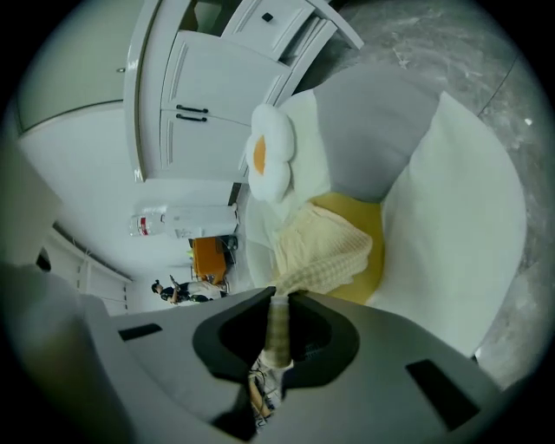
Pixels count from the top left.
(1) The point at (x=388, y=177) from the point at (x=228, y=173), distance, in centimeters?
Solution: 72.5
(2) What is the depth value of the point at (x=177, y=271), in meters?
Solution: 2.722
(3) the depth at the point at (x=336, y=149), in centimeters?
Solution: 23.9
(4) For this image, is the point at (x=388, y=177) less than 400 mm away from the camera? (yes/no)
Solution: yes
